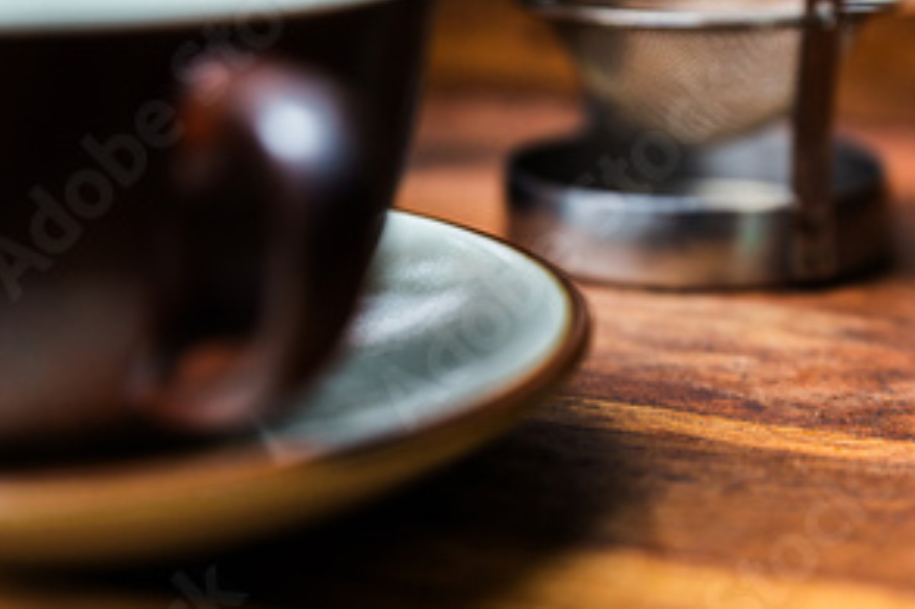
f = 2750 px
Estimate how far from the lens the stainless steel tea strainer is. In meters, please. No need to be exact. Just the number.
0.51

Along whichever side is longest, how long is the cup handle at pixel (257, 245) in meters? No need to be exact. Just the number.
0.04

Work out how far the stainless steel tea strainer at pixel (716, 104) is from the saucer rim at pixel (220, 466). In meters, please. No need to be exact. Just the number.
0.22

